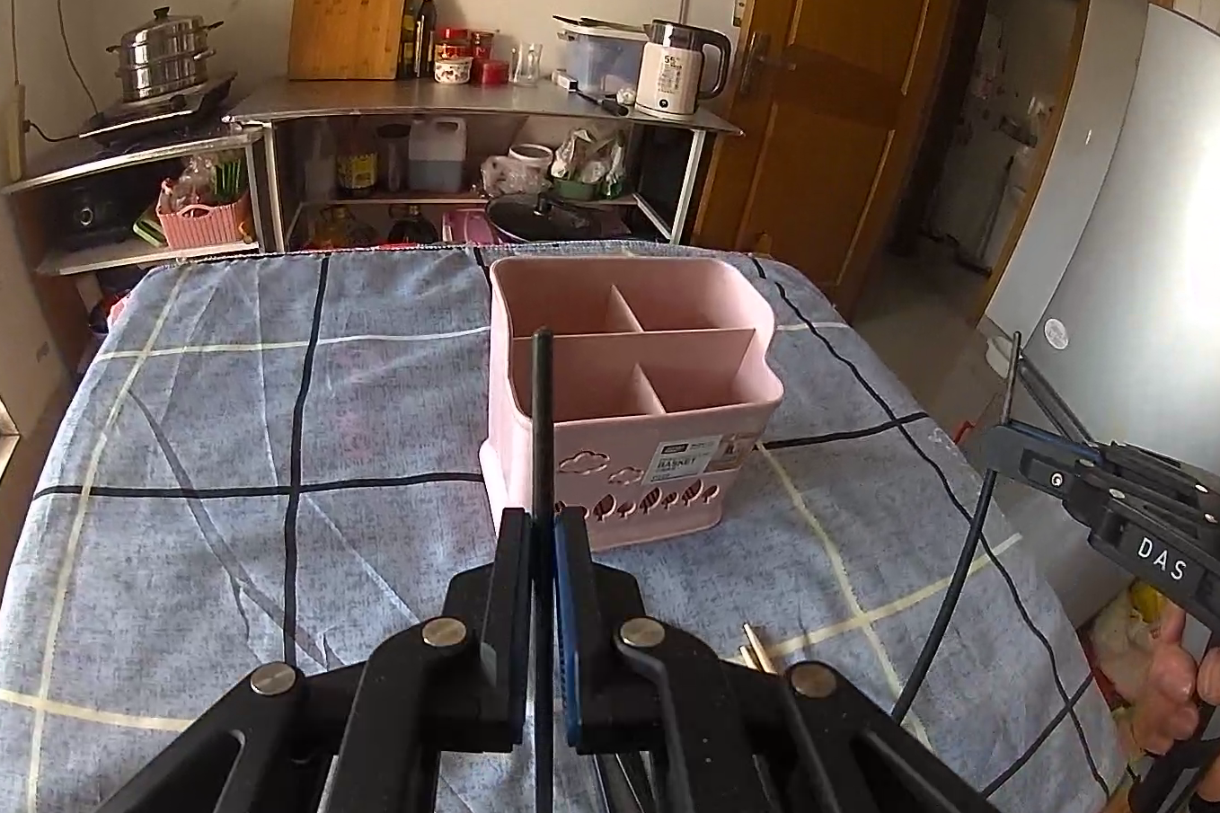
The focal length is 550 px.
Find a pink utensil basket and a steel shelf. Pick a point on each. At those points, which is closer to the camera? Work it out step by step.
Pink utensil basket: at (625, 399), depth ≈ 30.0 cm
Steel shelf: at (481, 98), depth ≈ 116.8 cm
Comparison: 30.0 < 116.8
Answer: pink utensil basket
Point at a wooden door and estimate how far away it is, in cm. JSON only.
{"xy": [832, 48], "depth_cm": 119.0}
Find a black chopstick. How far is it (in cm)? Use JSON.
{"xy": [542, 418], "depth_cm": 12.2}
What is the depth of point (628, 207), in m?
1.627
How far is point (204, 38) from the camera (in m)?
0.956
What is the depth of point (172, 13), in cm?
102.3
